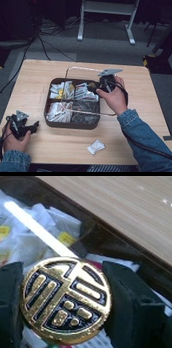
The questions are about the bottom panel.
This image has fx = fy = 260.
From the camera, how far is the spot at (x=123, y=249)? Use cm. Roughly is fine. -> Depth: 25 cm.
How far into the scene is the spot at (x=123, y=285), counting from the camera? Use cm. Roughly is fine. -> Close to 8 cm.
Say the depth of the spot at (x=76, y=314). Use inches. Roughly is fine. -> Approximately 3 in.
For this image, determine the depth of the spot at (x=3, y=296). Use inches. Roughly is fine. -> Approximately 3 in.
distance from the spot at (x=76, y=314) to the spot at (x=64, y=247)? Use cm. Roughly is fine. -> They're about 17 cm apart.
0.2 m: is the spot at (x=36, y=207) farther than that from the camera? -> Yes
